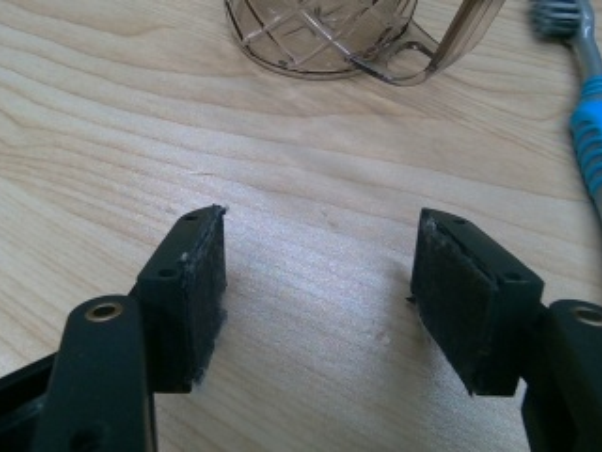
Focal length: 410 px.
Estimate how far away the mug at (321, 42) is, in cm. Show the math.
Real size ≈ 8.0 cm
Edges: (237, 42), (476, 42)
Apparent size = 476 - 237 = 239 px
Depth = focal length × real size / apparent size = 410 × 8.0 / 239 = 13.7 cm
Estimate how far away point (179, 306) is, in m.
0.068
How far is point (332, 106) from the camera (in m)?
0.141
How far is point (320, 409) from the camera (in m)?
0.094
